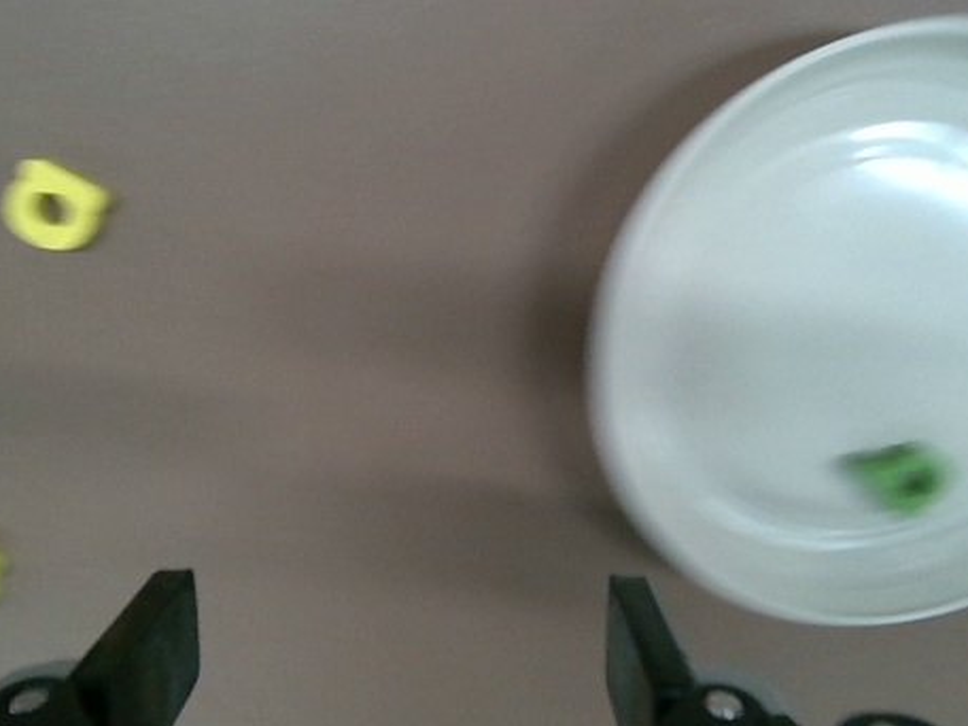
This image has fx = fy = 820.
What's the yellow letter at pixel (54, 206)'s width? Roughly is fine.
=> 3cm or so.
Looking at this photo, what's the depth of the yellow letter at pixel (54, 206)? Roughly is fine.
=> 26cm from the camera.
